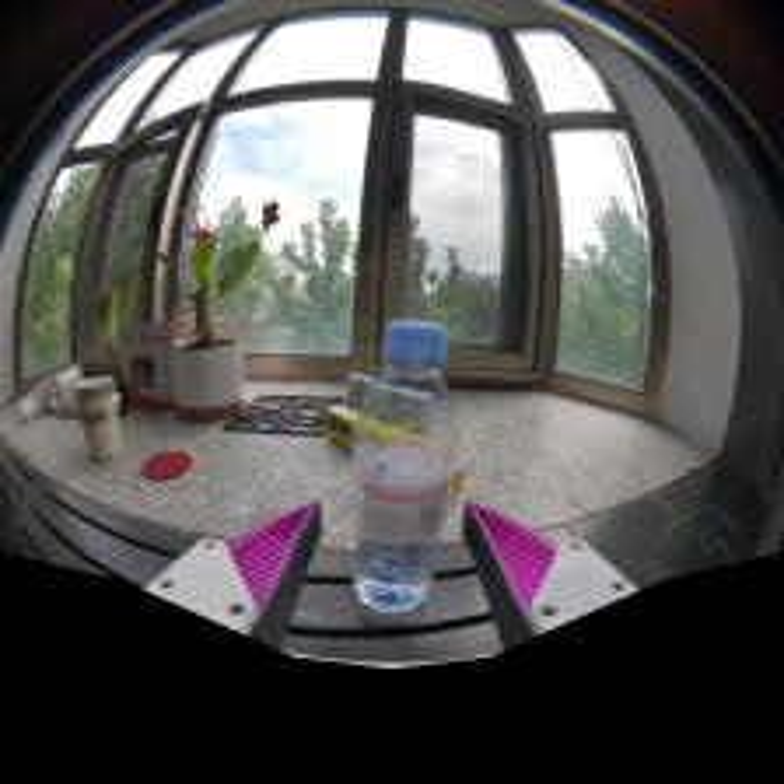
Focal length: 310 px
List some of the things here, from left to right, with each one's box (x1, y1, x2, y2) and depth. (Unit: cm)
- green potted plant: [94, 203, 280, 420], 52.3 cm
- red and white box: [119, 322, 186, 410], 54.8 cm
- red round coaster: [144, 452, 192, 480], 35.7 cm
- white flower pot: [172, 340, 245, 420], 52.8 cm
- black patterned mat: [224, 396, 343, 438], 61.1 cm
- yellow box: [326, 406, 466, 497], 48.8 cm
- clear plastic water bottle: [354, 318, 458, 612], 15.4 cm

